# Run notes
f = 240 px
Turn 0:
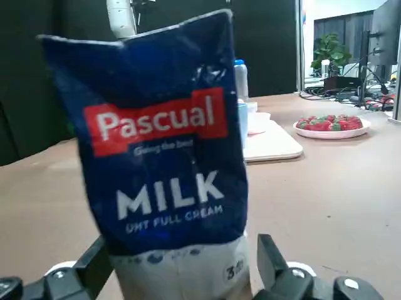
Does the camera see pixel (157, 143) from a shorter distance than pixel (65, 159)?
Yes

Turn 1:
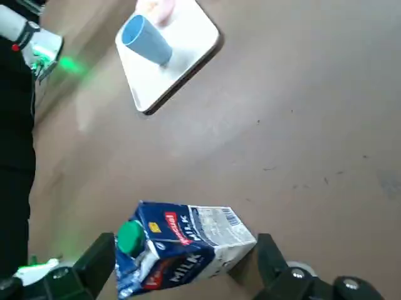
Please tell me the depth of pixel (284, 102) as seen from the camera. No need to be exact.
Approximately 0.39 m

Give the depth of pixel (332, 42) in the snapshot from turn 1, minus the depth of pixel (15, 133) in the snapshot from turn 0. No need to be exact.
-0.43 m

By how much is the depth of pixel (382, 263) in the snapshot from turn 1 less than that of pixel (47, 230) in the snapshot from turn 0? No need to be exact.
0.06 m

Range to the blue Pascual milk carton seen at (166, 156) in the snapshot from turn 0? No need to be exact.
Approximately 0.10 m

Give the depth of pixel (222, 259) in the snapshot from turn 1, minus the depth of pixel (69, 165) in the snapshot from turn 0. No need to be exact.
-0.35 m

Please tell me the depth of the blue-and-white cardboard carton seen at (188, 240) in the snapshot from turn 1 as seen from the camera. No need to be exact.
Approximately 0.26 m

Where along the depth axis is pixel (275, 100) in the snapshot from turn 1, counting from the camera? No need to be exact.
Approximately 0.40 m

